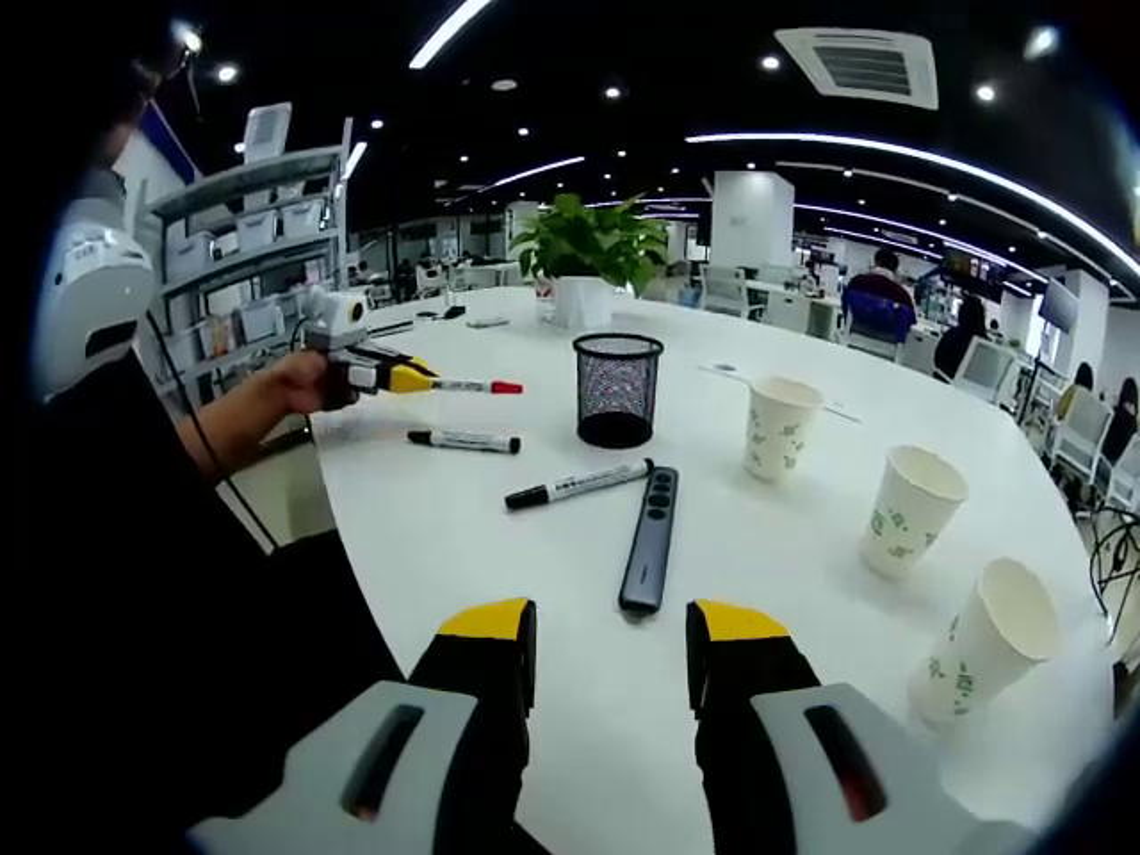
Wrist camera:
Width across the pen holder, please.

I'd estimate 7.5cm.

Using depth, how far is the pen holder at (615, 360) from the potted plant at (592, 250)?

I get 53.4cm.

